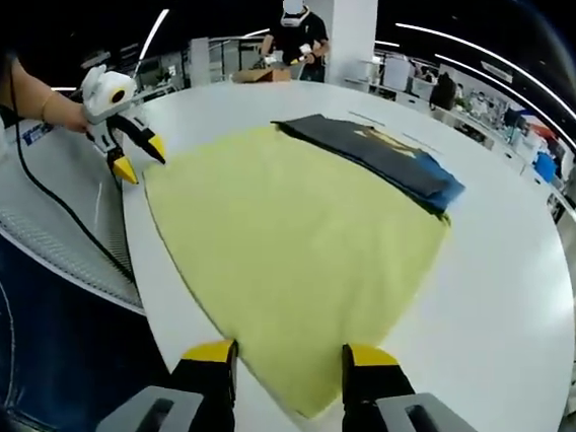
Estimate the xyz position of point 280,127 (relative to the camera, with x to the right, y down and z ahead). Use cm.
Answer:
(-1.4, -16.5, 37.3)

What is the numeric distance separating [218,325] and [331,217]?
5.05 inches

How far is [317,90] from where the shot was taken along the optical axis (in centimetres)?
86.5

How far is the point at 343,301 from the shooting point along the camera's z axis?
126mm

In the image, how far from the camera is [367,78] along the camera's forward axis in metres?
1.998

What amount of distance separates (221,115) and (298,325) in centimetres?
52.5

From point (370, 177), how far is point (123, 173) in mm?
320

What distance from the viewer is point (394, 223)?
18.7 centimetres

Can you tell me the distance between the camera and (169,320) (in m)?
0.117

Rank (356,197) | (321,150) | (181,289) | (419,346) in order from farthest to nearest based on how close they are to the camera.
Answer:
(321,150) > (356,197) > (181,289) > (419,346)

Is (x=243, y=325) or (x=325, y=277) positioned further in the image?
(x=325, y=277)

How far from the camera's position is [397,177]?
25.2 cm

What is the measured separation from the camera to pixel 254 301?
0.416ft

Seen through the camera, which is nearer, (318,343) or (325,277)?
(318,343)

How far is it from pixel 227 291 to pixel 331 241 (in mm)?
87

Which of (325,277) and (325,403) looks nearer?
(325,403)

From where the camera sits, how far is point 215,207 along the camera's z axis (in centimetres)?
19.8

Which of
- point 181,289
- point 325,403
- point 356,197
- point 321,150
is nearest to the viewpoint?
point 325,403

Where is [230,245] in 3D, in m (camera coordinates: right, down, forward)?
(-0.045, 0.023, 0.162)

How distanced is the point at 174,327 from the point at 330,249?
12.7 centimetres

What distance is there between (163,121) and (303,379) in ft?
2.249

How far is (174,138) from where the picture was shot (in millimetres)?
373

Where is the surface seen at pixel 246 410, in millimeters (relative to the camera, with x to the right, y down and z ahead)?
(-22, 99, 75)
